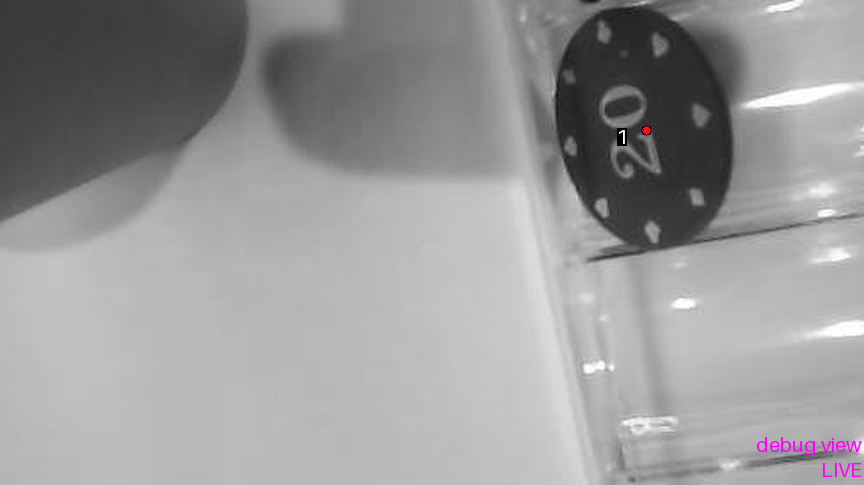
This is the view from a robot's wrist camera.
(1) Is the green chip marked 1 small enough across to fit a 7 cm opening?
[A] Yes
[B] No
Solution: A
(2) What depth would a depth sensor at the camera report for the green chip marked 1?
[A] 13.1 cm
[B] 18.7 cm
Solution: A
